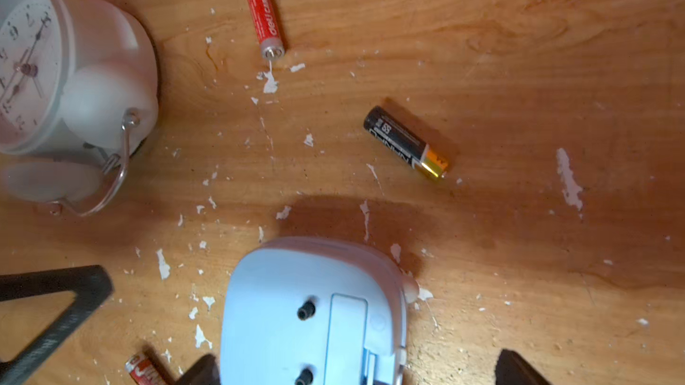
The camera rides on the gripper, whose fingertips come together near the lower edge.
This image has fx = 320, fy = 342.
**Question:** For the red battery located at <263, 16>, give the up-or-down offset from the gripper's boresight in the wrist image.
**Answer:** 9 cm up

**Question:** How far in the gripper's pointing direction does the red battery located at <263, 16> lie beyond the fingertips?
**Answer:** 15 cm

**Question:** Tell me the sideways offset of the red battery located at <263, 16> relative to the end effector.
**Answer:** 6 cm to the left

